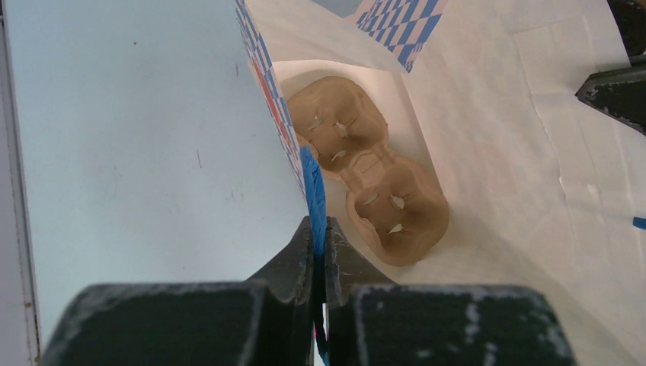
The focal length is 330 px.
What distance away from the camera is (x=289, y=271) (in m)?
0.084

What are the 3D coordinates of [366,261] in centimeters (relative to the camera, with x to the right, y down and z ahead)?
(1.2, 2.2, 9.2)

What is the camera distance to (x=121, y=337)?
0.031 metres

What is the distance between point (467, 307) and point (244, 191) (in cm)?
44.9

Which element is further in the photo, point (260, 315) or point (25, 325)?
point (25, 325)

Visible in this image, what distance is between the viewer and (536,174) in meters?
0.224

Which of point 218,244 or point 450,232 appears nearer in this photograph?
point 450,232

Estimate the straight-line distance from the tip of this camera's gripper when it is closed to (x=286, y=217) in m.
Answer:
0.318

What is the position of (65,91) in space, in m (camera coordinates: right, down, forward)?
(-0.375, -0.133, 0.468)

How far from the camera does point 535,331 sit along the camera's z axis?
31 mm

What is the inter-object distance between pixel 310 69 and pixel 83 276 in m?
0.417

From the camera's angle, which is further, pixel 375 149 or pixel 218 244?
pixel 218 244

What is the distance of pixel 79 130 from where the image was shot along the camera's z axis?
0.464 meters

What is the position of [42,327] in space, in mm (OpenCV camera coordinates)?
(-384, 195, 441)

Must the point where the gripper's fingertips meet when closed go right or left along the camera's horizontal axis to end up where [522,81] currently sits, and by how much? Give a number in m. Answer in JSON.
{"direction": "right", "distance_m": 0.122}

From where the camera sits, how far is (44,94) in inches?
18.39

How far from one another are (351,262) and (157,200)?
17.34 inches

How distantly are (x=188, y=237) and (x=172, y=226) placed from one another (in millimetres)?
27

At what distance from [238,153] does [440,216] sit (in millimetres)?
288

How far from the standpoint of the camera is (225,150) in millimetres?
467

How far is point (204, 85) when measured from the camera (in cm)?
47.4

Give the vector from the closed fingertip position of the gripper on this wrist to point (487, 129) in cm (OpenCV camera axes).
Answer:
(12.4, -5.9, 9.6)

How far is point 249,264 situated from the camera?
0.455 m

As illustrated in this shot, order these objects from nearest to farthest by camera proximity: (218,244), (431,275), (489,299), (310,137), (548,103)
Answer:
(489,299) → (548,103) → (431,275) → (310,137) → (218,244)

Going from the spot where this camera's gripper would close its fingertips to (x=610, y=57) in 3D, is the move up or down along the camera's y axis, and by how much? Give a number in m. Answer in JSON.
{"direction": "up", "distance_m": 0.075}

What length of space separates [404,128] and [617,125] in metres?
0.178

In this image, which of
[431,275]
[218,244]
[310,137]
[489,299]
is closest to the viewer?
[489,299]
